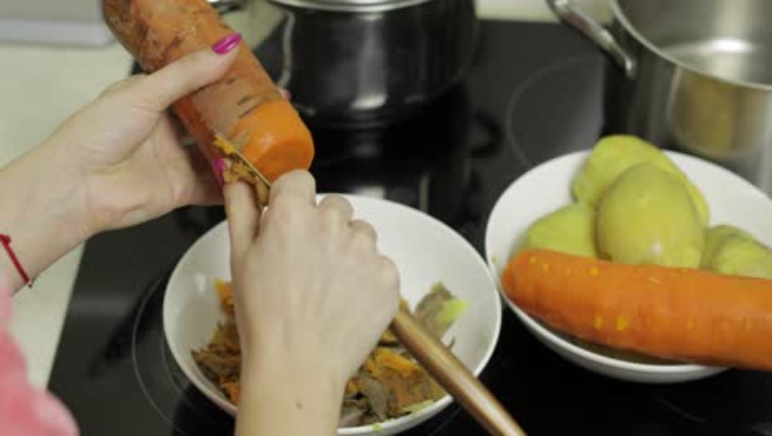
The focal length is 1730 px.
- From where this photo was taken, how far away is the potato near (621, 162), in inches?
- 42.2 inches
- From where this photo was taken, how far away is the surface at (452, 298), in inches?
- 41.5 inches
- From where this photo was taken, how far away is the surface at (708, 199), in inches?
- 43.1 inches
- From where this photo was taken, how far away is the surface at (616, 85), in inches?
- 44.5 inches
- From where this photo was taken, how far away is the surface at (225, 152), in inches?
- 36.4 inches
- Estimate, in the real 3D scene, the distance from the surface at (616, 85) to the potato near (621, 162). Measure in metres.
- 0.079 metres
